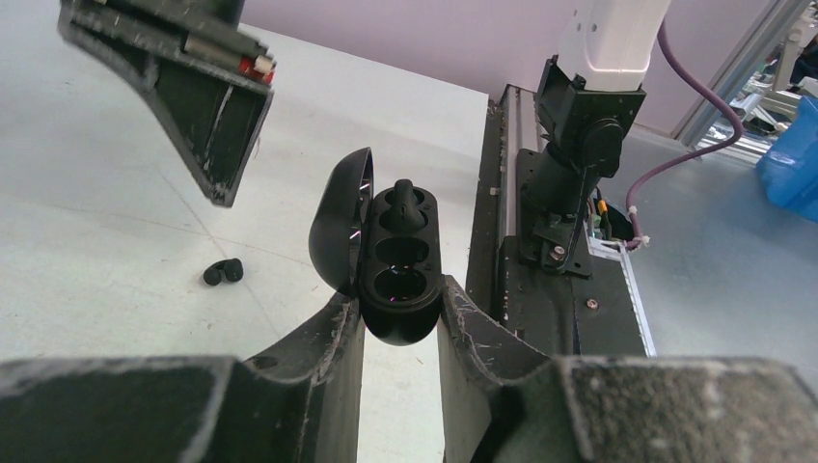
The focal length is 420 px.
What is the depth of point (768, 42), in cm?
56.8
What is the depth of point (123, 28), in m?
0.196
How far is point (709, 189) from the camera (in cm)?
57.1
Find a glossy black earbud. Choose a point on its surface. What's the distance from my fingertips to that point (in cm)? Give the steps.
Where the fingertips would meet: at (405, 281), depth ≈ 14.9 cm
Glossy black earbud: at (229, 267), depth ≈ 29.7 cm
Ahead = object depth - fingertip depth = 29.7 - 14.9 = 14.8 cm
Right of the fingertips ≈ -12.9 cm
Down from the fingertips ≈ 0.8 cm
Distance = √(ahead² + right² + down²) = √(14.8² + (-12.9)² + 0.8²) = 19.6 cm
